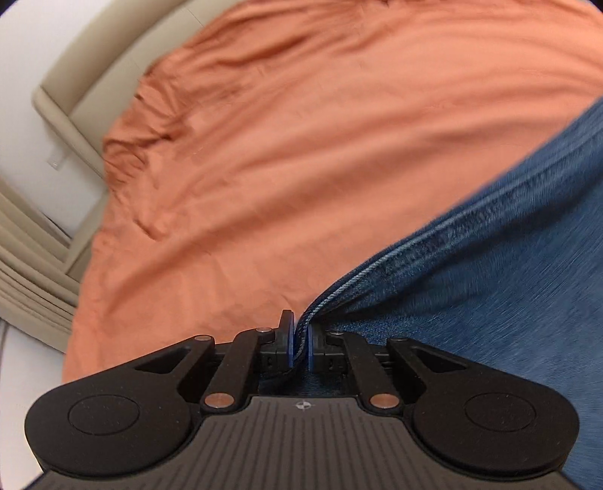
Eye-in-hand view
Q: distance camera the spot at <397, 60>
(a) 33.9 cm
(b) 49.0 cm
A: (a) 33.9 cm
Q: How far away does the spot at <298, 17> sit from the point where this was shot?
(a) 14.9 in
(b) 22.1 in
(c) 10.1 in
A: (b) 22.1 in
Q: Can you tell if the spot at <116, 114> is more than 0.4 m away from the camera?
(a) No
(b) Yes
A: (b) Yes
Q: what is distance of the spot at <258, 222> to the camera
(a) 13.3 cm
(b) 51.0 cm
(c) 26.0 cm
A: (c) 26.0 cm
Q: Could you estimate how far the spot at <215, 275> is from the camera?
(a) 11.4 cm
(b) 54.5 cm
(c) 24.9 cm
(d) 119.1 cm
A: (c) 24.9 cm
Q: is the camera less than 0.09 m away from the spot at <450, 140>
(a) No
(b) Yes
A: (a) No
